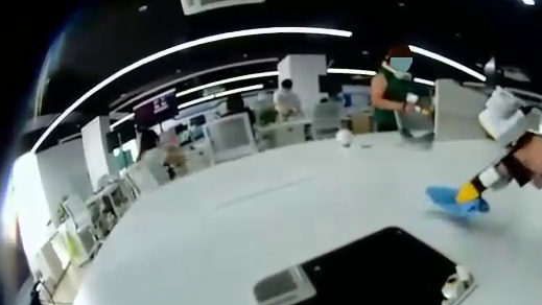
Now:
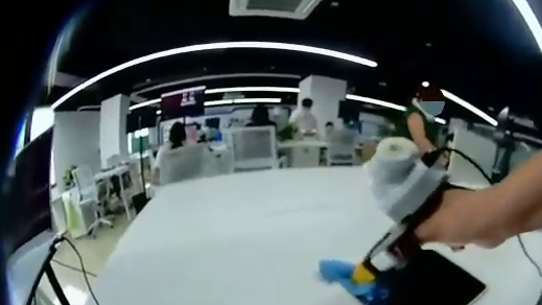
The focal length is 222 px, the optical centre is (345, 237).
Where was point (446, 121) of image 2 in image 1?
[433, 82]
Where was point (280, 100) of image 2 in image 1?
[262, 86]
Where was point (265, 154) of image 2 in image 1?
[243, 141]
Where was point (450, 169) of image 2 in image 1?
[437, 126]
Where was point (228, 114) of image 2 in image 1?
[212, 109]
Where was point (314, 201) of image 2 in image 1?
[268, 184]
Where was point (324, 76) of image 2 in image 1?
[301, 54]
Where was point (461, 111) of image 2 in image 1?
[449, 71]
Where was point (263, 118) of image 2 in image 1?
[239, 107]
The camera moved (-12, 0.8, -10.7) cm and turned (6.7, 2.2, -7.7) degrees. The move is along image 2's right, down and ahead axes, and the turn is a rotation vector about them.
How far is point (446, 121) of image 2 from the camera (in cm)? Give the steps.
Same point in image 1: (433, 82)
Lens distortion: too large to triangulate
Depth by eye: about 492.8 cm
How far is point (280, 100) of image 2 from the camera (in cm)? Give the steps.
Same point in image 1: (262, 86)
Lens distortion: too large to triangulate
Depth by eye: about 484.3 cm
